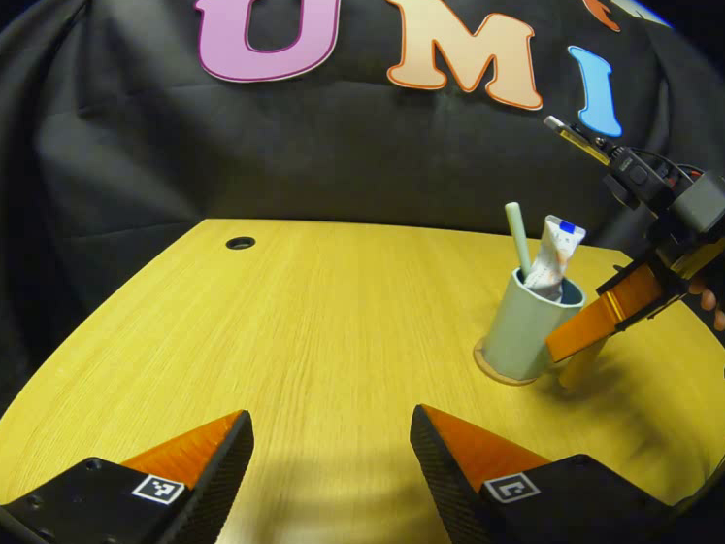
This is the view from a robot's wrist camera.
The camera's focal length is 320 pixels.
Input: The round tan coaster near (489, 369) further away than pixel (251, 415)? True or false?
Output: true
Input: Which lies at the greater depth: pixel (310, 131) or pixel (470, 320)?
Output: pixel (310, 131)
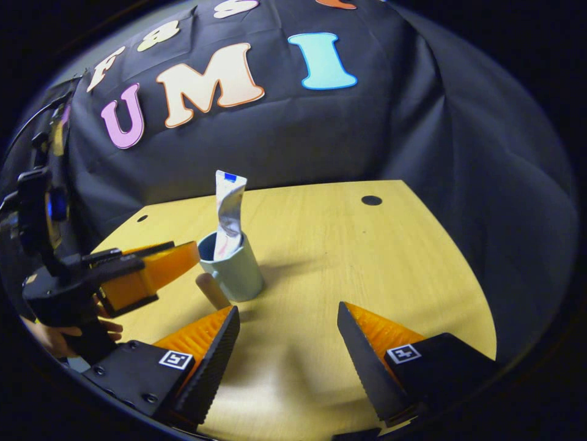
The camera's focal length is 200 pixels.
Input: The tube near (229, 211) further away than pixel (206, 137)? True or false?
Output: false
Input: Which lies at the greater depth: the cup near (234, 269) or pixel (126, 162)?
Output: pixel (126, 162)
